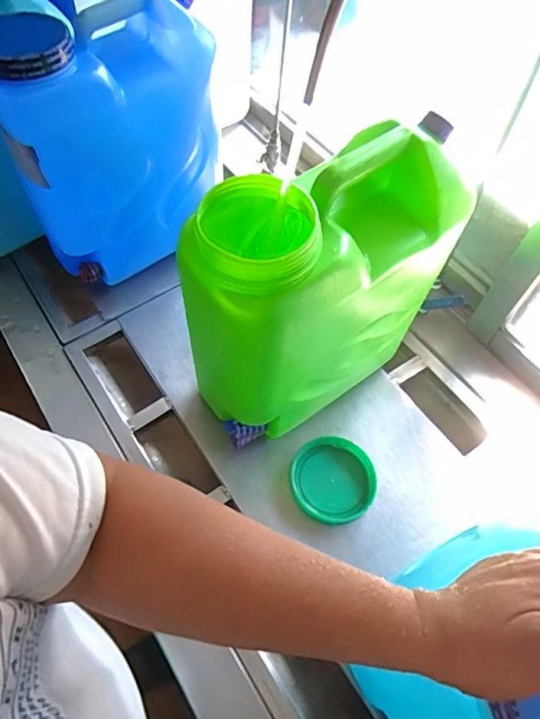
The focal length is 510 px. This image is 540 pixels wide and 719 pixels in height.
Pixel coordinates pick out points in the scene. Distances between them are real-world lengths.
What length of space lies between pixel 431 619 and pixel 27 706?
227 millimetres

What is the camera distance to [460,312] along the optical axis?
872mm

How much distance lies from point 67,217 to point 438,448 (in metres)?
0.675

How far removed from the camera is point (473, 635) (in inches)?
10.93

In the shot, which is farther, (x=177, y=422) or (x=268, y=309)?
(x=177, y=422)

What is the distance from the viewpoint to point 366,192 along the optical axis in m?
0.552

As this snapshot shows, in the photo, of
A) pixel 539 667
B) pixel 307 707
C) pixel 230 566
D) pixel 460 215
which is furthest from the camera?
pixel 307 707

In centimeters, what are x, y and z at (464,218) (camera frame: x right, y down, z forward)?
(20.8, -15.2, 56.4)

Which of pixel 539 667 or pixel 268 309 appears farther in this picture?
pixel 268 309

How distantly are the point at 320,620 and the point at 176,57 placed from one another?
2.309 feet

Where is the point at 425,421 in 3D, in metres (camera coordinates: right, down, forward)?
(0.242, 0.096, 0.830)

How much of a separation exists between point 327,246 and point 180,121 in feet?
1.300

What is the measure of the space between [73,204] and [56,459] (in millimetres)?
570

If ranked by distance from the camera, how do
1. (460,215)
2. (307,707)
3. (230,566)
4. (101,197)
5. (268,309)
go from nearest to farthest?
1. (230,566)
2. (268,309)
3. (460,215)
4. (307,707)
5. (101,197)

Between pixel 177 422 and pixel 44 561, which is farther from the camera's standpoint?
pixel 177 422

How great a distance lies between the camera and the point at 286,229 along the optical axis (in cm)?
67.2

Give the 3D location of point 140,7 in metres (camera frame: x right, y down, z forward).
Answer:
(-0.174, -0.472, 0.653)

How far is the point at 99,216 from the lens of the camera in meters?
0.771

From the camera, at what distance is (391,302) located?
602 mm

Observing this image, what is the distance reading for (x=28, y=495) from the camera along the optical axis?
261mm

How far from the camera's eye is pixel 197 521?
0.317 meters

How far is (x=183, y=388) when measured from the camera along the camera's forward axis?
833 mm

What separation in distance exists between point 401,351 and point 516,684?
2.085 ft
